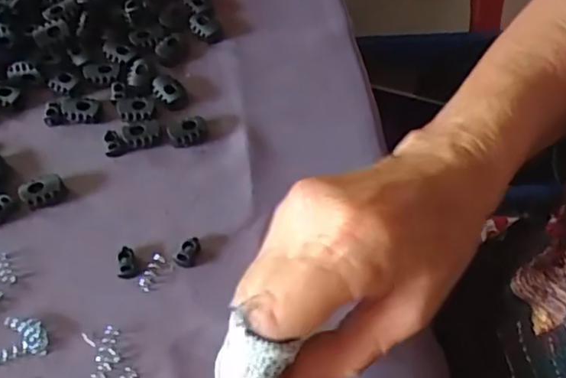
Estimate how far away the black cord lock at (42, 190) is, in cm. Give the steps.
Edge pixels: (20, 200), (64, 184)
True span: about 2.5 cm
Span in the image = sqrt((64 - 20)^2 + (200 - 184)^2) = 47 px
Focal length: about 600 px
Depth = focal length * true span / span in the image = 600 * 2.5 / 47 = 31.9 cm
